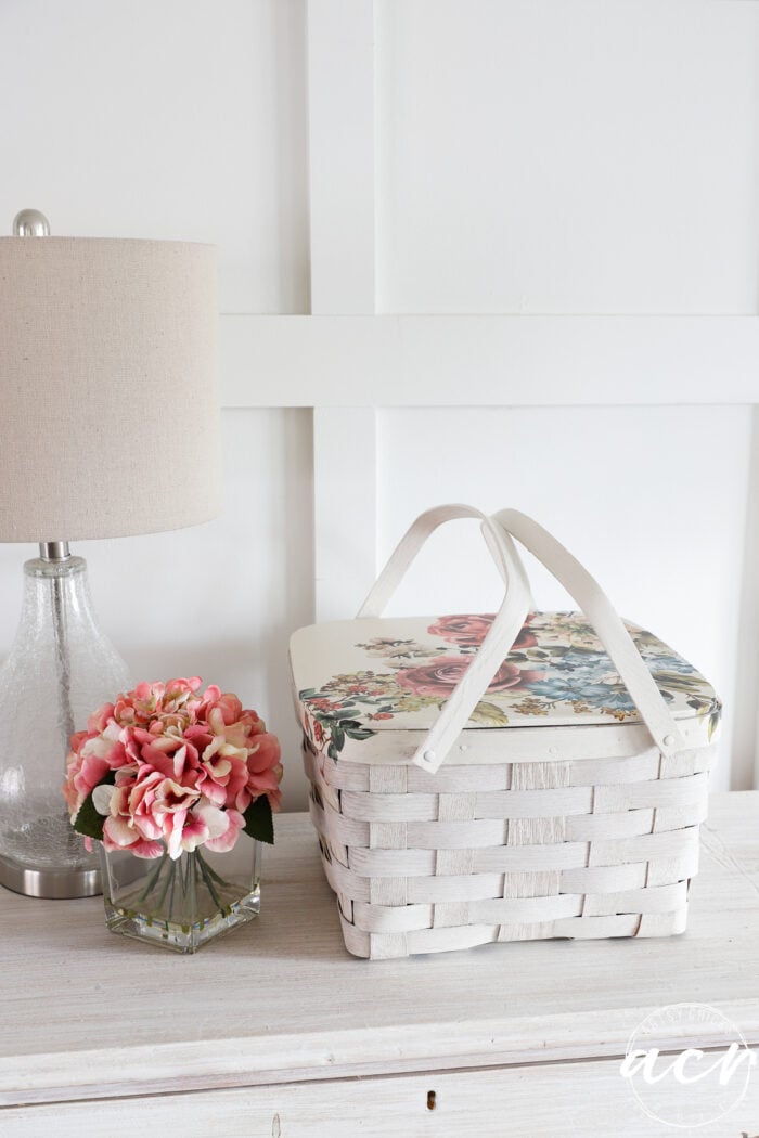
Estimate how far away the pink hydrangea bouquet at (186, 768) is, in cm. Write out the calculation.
Edge pixels: (66, 768), (282, 768)
Actual span ≈ 16.5 cm
Span in the image = 282 - 66 = 216 px
Focal length ≈ 1000 px
Depth = focal length × actual span / span in the image = 1000 × 16.5 / 216 = 76.4 cm
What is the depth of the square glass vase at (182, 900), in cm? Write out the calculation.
Edge pixels: (103, 893), (260, 893)
Actual span ≈ 12.8 cm
Span in the image = 260 - 103 = 157 px
Depth = focal length × actual span / span in the image = 1000 × 12.8 / 157 = 81.5 cm
